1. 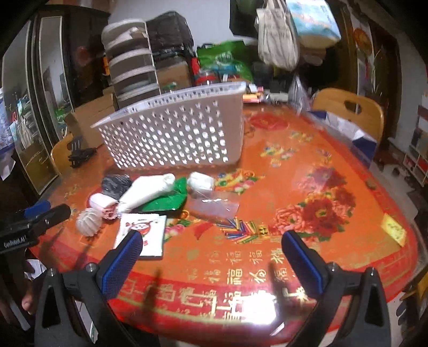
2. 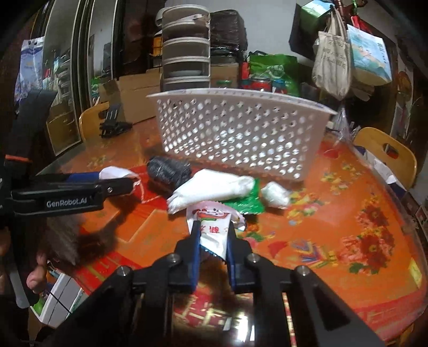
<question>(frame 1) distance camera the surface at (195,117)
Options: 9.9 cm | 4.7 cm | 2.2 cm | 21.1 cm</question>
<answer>21.1 cm</answer>
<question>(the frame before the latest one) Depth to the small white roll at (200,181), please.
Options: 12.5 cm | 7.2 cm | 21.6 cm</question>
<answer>21.6 cm</answer>
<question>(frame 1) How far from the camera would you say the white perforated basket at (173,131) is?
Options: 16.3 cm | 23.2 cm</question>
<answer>23.2 cm</answer>
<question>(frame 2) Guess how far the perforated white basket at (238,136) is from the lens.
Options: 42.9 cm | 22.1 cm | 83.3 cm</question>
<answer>22.1 cm</answer>
